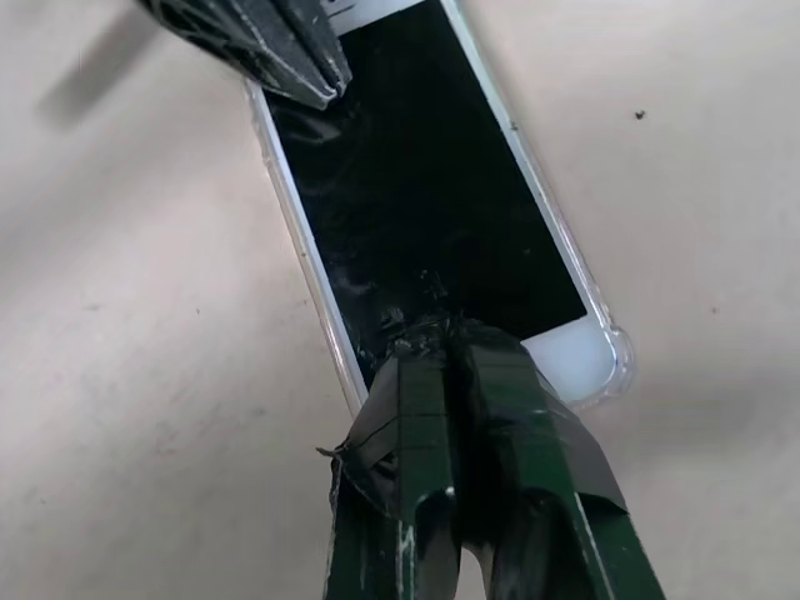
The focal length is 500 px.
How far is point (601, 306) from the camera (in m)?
0.103
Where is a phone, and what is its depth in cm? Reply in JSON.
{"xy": [420, 211], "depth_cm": 11.0}
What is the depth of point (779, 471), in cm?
9.2
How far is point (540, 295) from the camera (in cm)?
10.5
